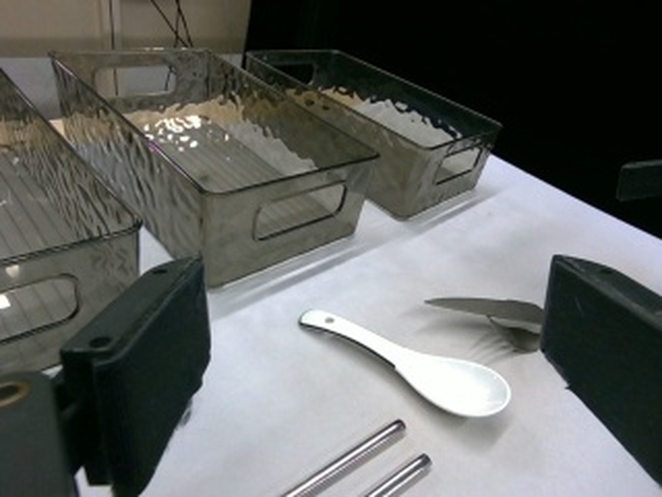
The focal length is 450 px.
Relative to the camera, point (x=414, y=415) sits at a depth of 25.9 cm.
Seen from the camera, point (x=42, y=311) lies at a depth of 26.2 cm.
Straight-line distance, point (x=348, y=473) to point (x=414, y=415): 5.5 cm.
Of the two, point (x=574, y=444) and point (x=348, y=473), the farther is point (x=574, y=444).
The z-distance from the camera to point (x=170, y=102) is 48.4 cm.
In this image, the depth of point (x=102, y=334) is roughly 6.6 cm.
The estimated distance from point (x=480, y=228) to point (x=102, y=334) is 42.4 cm.
The distance separating point (x=574, y=444) and point (x=170, y=102) is roughly 47.4 cm.
